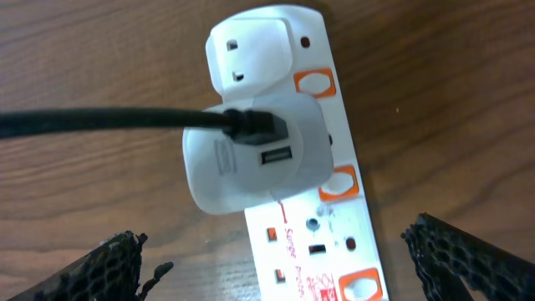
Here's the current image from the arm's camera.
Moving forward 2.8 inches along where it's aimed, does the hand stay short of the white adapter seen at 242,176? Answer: no
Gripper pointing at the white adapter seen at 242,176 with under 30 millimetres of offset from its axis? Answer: yes
